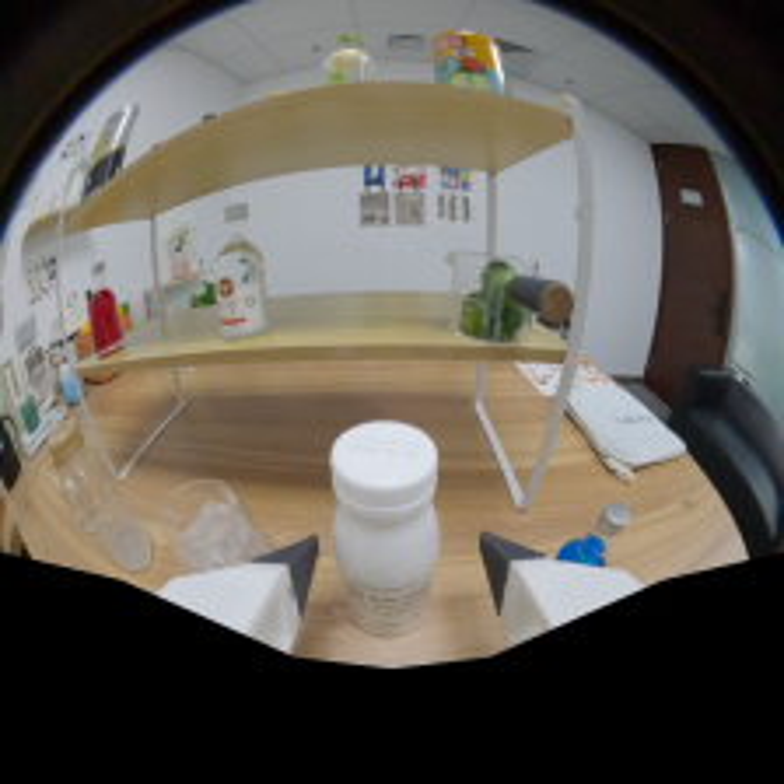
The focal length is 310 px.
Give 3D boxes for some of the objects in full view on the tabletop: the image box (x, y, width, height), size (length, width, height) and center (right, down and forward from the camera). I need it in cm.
- white plastic bottle: [329, 420, 112, 217], [4.2, 4.2, 15.1], [-0.1, 9.0, 13.6] cm

